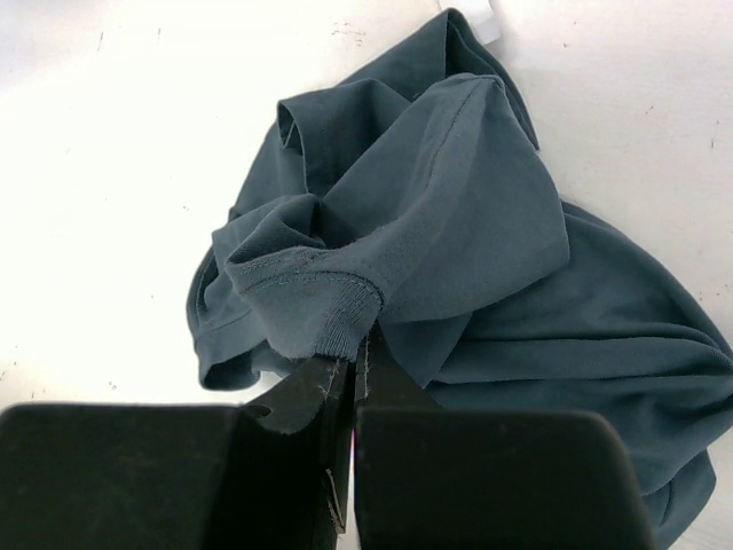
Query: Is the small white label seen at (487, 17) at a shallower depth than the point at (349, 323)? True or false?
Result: false
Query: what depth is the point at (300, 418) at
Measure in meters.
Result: 0.070m
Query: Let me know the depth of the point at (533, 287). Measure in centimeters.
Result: 21.9cm
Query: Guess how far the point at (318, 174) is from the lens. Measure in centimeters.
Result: 25.2cm
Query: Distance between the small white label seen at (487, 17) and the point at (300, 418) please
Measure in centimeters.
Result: 27.9cm
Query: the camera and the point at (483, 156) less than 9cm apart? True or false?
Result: false
